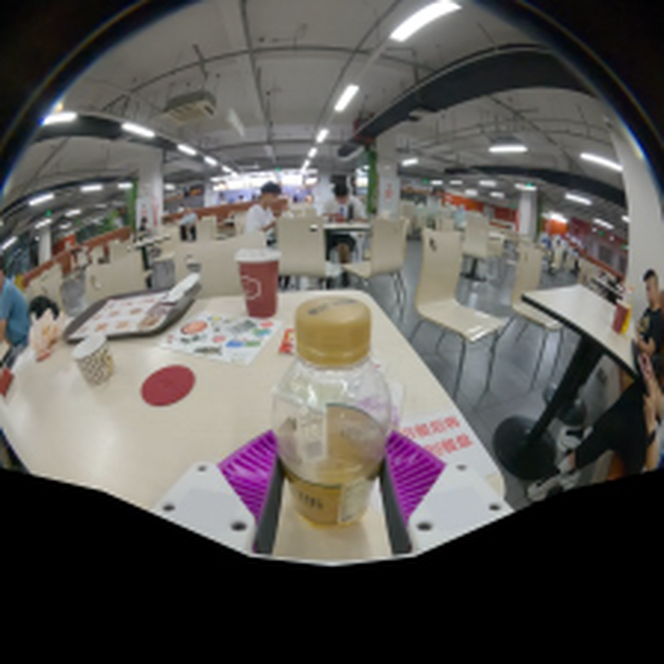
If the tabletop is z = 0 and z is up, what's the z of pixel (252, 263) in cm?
Its height is 11.5 cm.
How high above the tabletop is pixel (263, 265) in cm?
Its height is 10.9 cm.
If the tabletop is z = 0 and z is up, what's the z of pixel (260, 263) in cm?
Its height is 11.4 cm.
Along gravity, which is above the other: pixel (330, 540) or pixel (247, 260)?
Pixel (247, 260) is higher.
